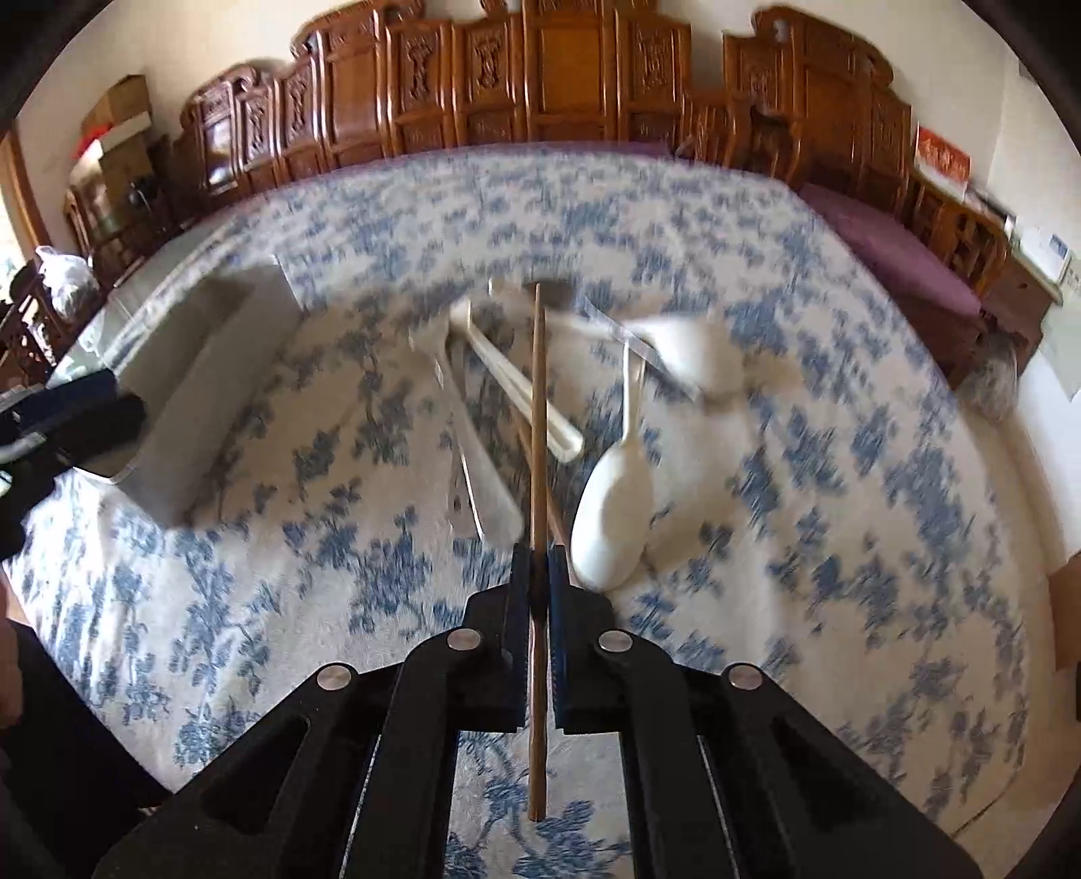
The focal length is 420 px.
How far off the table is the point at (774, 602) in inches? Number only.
0.0
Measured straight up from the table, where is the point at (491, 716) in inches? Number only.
3.3
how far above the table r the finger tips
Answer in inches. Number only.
1.4
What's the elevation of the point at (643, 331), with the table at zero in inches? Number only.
0.6
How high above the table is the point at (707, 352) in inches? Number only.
0.7
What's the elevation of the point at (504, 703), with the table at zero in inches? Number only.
3.3
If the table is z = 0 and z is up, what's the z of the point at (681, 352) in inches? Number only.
0.7
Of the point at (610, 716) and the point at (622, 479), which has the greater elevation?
point at (610, 716)
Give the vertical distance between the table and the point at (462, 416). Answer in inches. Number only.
0.0
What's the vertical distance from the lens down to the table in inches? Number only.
6.4
